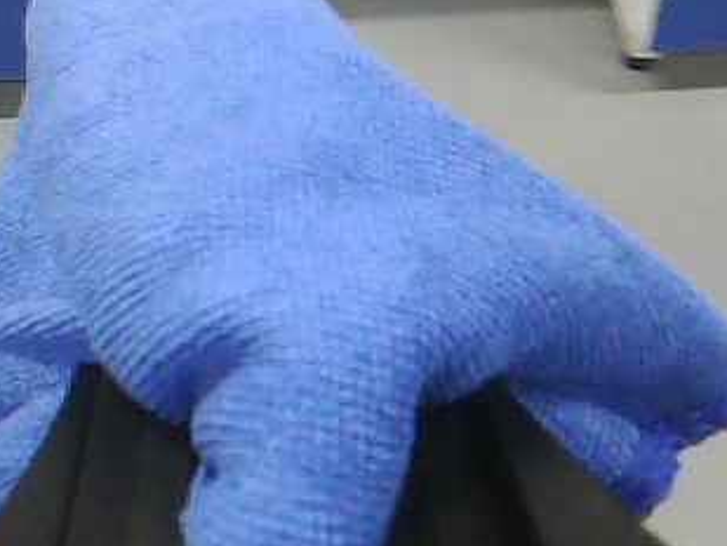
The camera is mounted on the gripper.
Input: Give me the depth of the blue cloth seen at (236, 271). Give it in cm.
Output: Approximately 10.2 cm
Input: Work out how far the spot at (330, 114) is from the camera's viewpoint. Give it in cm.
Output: Approximately 12.1 cm
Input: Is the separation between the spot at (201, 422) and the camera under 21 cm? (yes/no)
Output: Yes
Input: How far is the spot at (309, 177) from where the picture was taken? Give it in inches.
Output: Approximately 4.4 in
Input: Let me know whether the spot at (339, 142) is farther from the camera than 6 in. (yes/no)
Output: No
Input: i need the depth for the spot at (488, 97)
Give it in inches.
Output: Approximately 63.7 in
